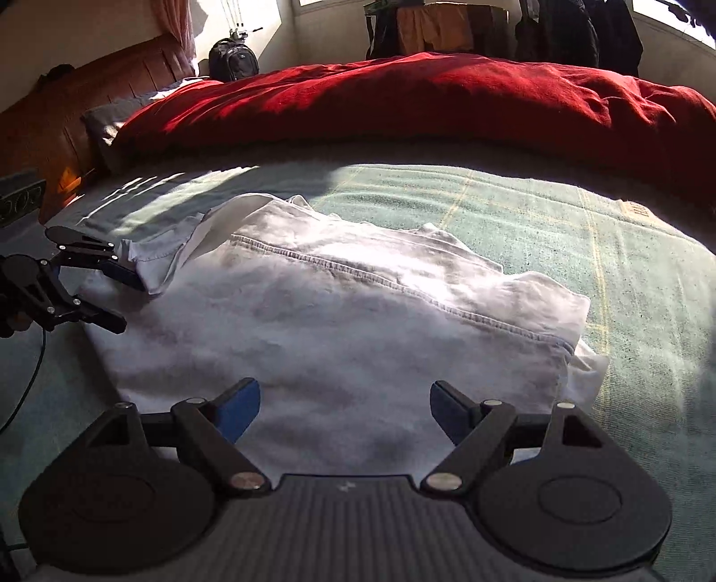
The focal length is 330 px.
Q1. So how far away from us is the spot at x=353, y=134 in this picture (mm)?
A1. 543 mm.

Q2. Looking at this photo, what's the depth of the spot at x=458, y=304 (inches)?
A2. 8.7 in.

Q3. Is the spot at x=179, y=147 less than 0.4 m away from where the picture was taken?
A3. No.

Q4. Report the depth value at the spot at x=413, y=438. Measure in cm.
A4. 16.2 cm.

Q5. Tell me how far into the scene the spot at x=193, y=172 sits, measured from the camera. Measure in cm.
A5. 65.8 cm.

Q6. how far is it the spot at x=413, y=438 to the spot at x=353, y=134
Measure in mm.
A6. 538 mm.

